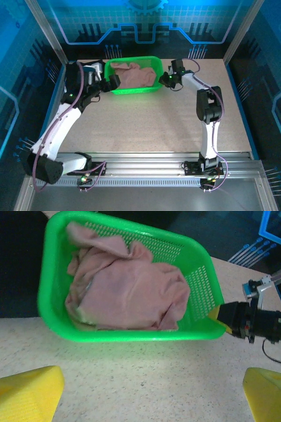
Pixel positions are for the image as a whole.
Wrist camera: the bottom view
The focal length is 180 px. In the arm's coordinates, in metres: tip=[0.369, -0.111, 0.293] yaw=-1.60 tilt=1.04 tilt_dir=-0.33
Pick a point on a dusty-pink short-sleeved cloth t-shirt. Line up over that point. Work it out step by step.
Dusty-pink short-sleeved cloth t-shirt: pixel (127, 292)
Spot straight below the gripper: (81, 397)
Error right in the picture ~ 0.045 m
Error up in the picture ~ 0.182 m
Picture right, in the arm's axes = (cos(yaw), sin(yaw)) = (cos(-1.60), sin(-1.60)) = (-0.029, -1.000)
Picture up, in the arm's axes = (-sin(yaw), cos(yaw)) = (1.000, -0.029)
Move = error right * picture right + error up * picture up = 0.045 * (-0.029, -1.000) + 0.182 * (1.000, -0.029) = (0.181, -0.050) m
Goal = tip + move = (0.369, -0.111) + (0.181, -0.050) = (0.550, -0.161) m
Length of the move = sqrt(0.181**2 + (-0.050)**2) = 0.188 m
Lined up to begin with (within 0.02 m)? 0.188 >= 0.02, so no
